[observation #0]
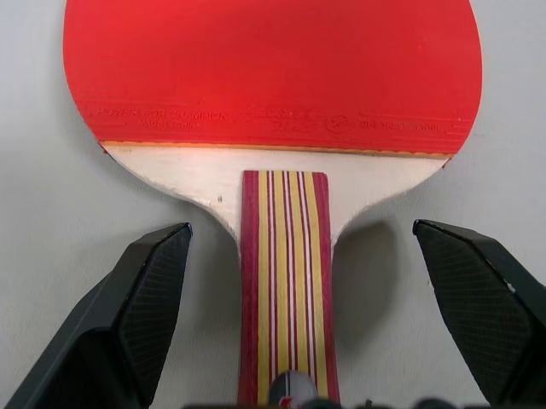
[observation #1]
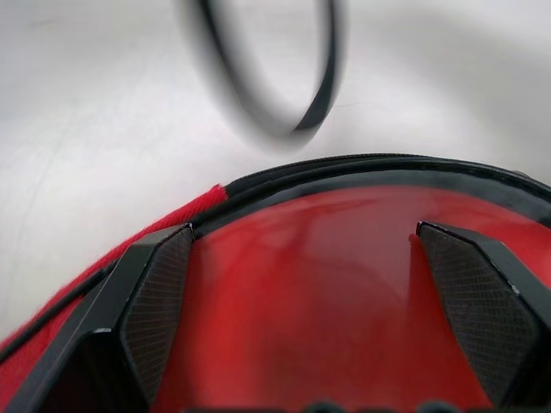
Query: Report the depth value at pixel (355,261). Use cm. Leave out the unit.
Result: 10.1
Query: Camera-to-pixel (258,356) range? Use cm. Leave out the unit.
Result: 8.6
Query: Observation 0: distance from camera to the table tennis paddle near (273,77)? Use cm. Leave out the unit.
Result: 10.7
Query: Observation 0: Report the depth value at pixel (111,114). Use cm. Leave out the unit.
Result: 10.4
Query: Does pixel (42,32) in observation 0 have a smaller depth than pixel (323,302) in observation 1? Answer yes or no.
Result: no
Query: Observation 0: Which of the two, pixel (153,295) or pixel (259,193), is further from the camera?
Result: pixel (259,193)
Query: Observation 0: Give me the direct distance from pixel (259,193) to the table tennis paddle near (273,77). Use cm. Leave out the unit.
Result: 4.0
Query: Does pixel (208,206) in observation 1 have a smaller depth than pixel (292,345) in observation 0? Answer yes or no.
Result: no
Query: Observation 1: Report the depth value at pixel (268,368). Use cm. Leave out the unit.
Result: 8.4
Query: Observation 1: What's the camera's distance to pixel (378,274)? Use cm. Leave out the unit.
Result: 9.9
